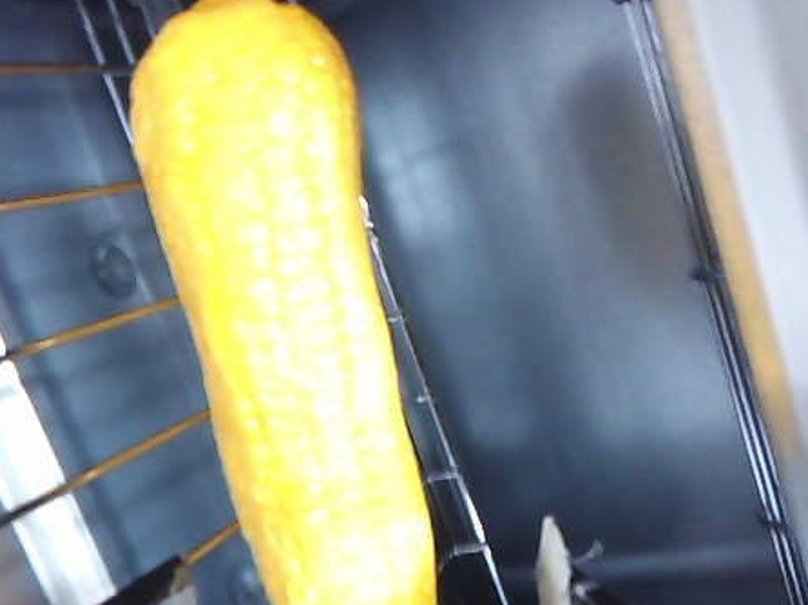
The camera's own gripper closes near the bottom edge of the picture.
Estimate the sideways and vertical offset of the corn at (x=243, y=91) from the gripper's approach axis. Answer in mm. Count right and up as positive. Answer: -19, 74
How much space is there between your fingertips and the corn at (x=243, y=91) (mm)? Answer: 77
